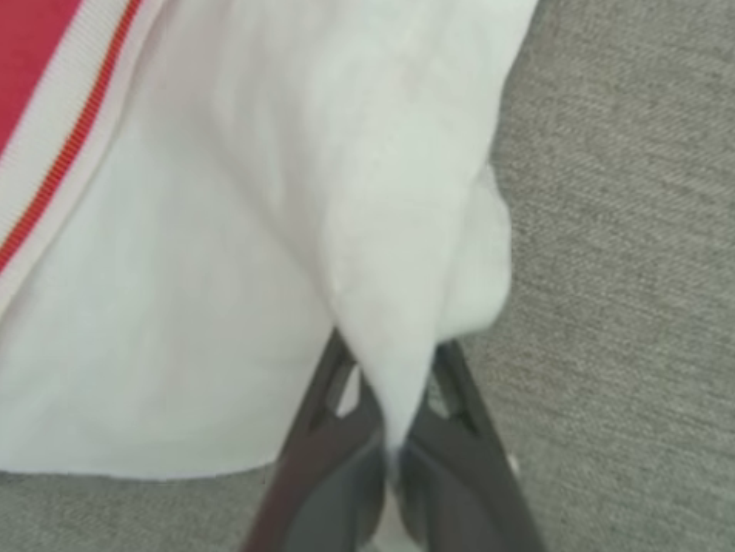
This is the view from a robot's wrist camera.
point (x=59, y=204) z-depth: 14.2cm
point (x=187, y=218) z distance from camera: 13.7cm
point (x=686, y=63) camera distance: 13.6cm
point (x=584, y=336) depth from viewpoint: 13.6cm
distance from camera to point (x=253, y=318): 13.2cm
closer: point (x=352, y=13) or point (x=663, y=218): point (x=352, y=13)
